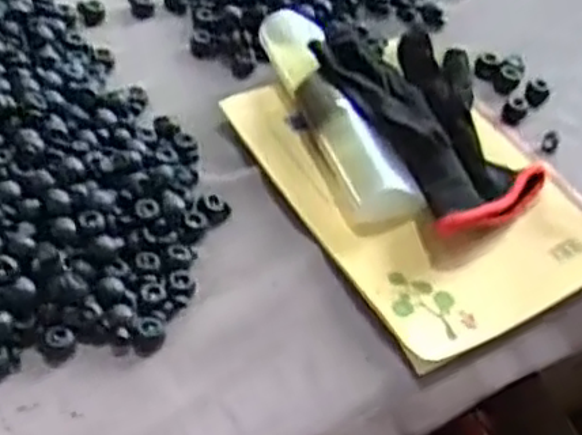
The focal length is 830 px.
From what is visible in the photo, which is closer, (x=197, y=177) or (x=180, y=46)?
(x=197, y=177)

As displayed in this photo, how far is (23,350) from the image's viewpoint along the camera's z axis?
1.254 feet

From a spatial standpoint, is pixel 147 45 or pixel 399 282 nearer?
pixel 399 282

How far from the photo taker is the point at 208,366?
393 millimetres

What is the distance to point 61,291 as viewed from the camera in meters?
0.385

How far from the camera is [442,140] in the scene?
1.527 ft

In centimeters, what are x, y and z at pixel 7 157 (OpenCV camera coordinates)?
(-15.2, -3.2, 43.9)

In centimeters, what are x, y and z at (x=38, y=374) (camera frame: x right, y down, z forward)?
(-12.0, 7.5, 38.1)

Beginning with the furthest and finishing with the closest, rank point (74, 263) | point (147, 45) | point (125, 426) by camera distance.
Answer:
1. point (147, 45)
2. point (74, 263)
3. point (125, 426)

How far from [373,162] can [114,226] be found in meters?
0.146

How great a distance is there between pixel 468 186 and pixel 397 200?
0.137ft

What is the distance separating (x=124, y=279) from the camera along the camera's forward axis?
1.349 feet

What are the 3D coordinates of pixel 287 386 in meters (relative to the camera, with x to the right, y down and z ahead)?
(-0.002, 0.082, 0.394)

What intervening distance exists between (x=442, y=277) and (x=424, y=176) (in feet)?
0.197

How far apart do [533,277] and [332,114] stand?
0.146 metres

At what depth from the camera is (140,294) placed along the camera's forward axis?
0.408 metres

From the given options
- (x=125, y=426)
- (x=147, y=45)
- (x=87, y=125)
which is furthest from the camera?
(x=147, y=45)

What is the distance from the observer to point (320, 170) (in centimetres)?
47.9

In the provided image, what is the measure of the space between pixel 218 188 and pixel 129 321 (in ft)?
0.370

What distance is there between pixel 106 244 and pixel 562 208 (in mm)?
250

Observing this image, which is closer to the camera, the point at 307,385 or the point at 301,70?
the point at 307,385

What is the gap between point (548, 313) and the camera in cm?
44.0

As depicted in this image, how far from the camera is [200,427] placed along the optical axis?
37.1 centimetres
